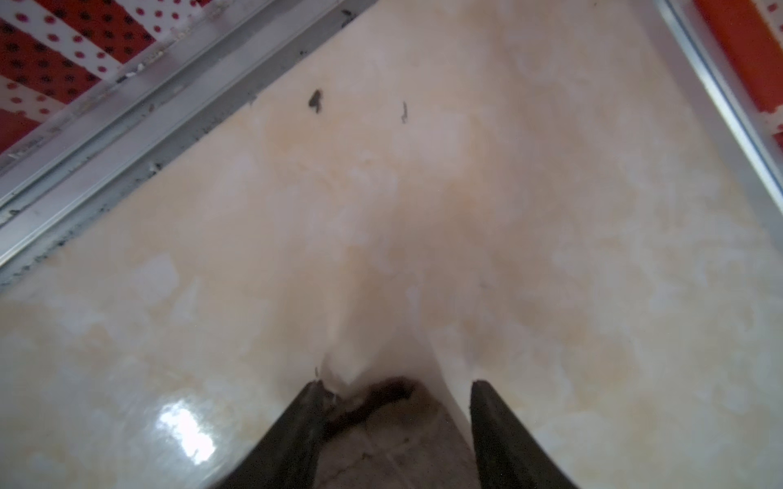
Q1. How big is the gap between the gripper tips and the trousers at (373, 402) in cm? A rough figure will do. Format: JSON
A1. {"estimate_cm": 1}

